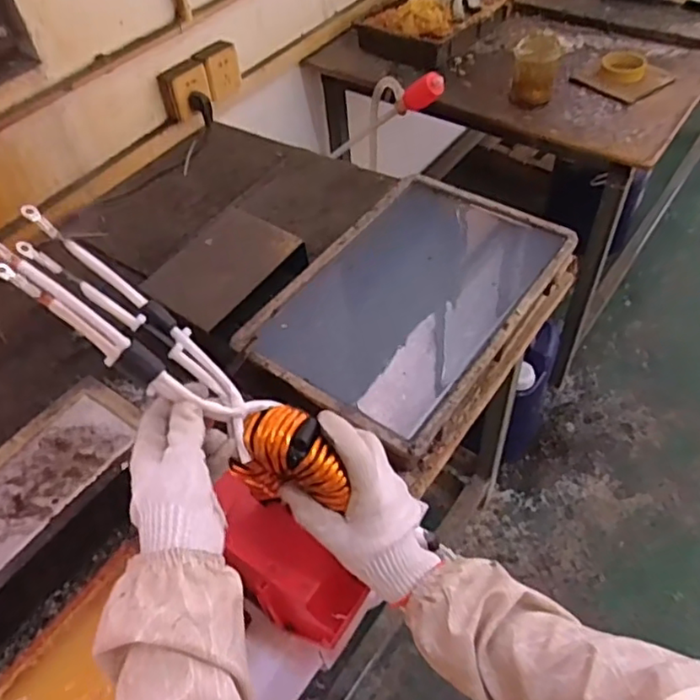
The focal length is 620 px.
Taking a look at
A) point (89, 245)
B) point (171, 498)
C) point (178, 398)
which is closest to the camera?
point (171, 498)

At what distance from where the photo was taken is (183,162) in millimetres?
1200

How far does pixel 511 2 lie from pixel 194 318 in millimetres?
1205

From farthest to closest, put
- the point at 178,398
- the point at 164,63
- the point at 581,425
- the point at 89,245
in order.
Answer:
the point at 581,425, the point at 164,63, the point at 89,245, the point at 178,398

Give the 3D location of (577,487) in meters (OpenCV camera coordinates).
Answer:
(0.566, 0.343, 1.538)

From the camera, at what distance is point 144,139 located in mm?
1187

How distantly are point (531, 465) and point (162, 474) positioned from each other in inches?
51.07

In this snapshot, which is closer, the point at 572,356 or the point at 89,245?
the point at 89,245

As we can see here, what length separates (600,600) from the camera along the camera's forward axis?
4.517 feet

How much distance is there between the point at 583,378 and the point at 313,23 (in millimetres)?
1150

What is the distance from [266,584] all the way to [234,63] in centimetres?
108.1

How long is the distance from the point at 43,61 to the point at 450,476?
122.4 cm

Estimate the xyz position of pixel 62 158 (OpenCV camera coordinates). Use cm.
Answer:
(-50.4, -33.7, 108.3)

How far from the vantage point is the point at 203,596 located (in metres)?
0.386

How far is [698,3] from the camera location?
142.4 centimetres

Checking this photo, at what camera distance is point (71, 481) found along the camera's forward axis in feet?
2.161

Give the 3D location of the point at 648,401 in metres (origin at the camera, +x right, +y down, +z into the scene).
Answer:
(0.811, 0.141, 1.679)

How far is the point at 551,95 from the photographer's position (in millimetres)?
1251

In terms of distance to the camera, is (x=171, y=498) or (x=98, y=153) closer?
(x=171, y=498)

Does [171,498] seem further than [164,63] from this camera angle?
No

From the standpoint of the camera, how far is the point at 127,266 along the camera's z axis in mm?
1024

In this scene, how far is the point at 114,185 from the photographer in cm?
115.7

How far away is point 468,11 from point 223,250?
0.975m
